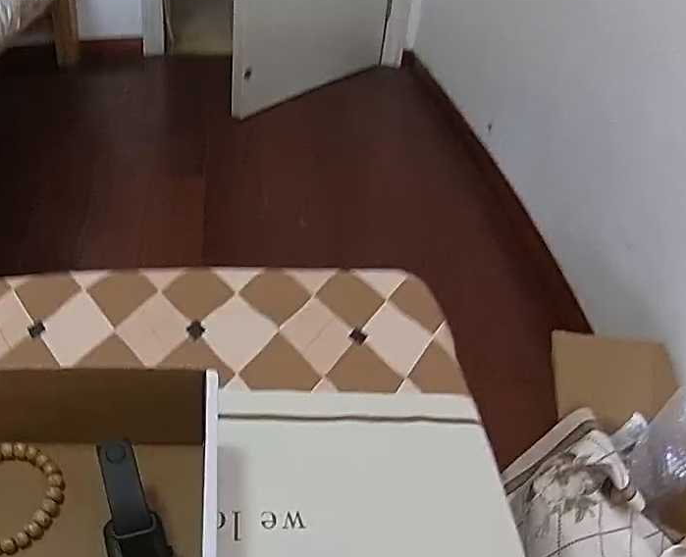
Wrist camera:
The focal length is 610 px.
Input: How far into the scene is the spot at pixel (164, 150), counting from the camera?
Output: Its depth is about 1507 mm.
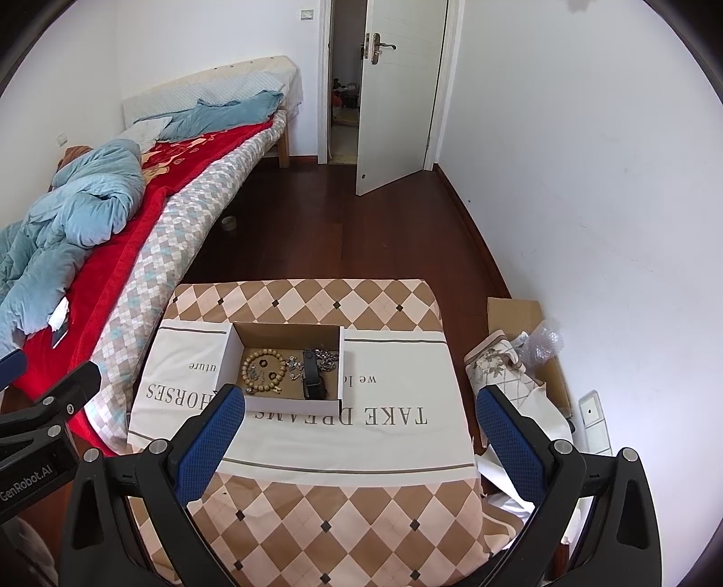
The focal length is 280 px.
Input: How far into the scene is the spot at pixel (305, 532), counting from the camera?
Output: Its depth is about 278 mm.
